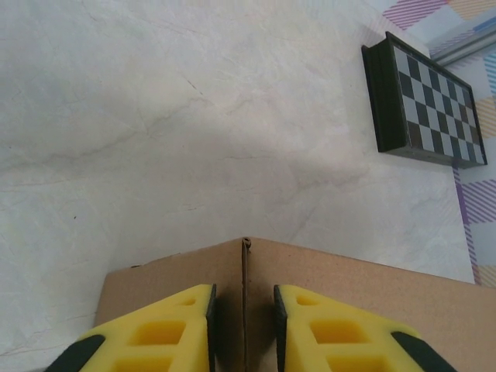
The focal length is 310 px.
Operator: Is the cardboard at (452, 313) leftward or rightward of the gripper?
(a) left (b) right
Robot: b
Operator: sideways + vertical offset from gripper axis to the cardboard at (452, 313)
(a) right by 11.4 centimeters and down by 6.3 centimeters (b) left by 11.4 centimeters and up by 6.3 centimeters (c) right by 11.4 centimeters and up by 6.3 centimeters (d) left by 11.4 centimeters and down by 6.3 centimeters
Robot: a
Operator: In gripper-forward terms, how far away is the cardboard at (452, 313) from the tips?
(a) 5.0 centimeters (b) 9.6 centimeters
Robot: a
